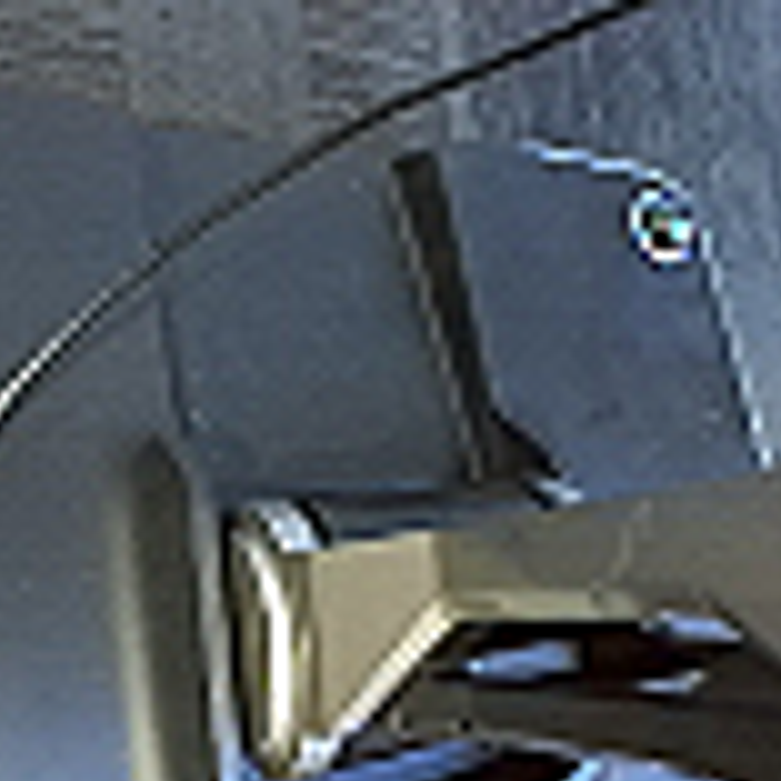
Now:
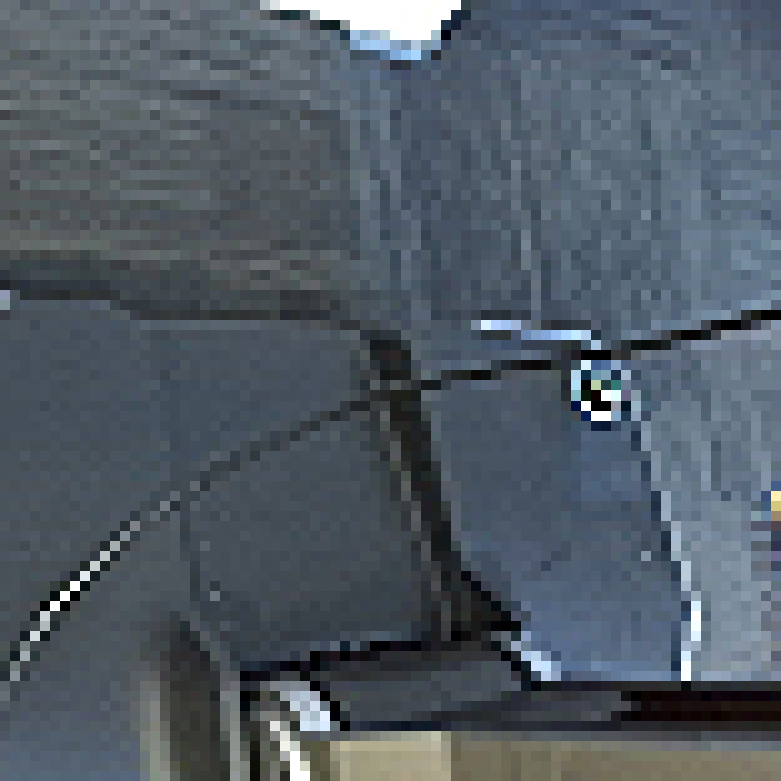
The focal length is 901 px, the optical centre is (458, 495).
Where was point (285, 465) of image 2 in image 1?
[293, 289]
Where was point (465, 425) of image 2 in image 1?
[503, 258]
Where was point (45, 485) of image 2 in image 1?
[2, 278]
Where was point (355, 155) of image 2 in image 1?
out of view
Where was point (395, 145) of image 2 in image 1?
out of view
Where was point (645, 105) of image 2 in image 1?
out of view
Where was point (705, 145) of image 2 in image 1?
out of view
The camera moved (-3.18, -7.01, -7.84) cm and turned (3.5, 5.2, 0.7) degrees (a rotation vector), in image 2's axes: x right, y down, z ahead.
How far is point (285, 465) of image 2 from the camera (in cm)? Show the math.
Match in image 1: (293, 289)
Lens distortion: small
With the camera's turn undone = (293, 289) rotated by (-3.5, -5.2, -0.7) degrees = (207, 345)
Parallax in y = 345 - 465 = -120 px
Pixels from centre = 345 - 495 = -150 px
Depth = (focal length * move down - pixels from centre * move ahead) / parallax = (901 * (-7.01) - (-150) * (-7.84)) / (-120) = (-6316.01 - 1176) / (-120) = -7492.01 / (-120) = 62.4 cm
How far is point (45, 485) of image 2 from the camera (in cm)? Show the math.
Match in image 1: (2, 278)
Lens distortion: small
With the camera's turn undone = (2, 278) rotated by (-3.5, -5.2, -0.7) degrees = (-102, 332)
Parallax in y = 332 - 485 = -153 px
Pixels from centre = 332 - 495 = -163 px
Depth = (focal length * move down - pixels from centre * move ahead) / parallax = (901 * (-7.01) - (-163) * (-7.84)) / (-153) = (-6316.01 - 1277.92) / (-153) = -7593.93 / (-153) = 49.6 cm
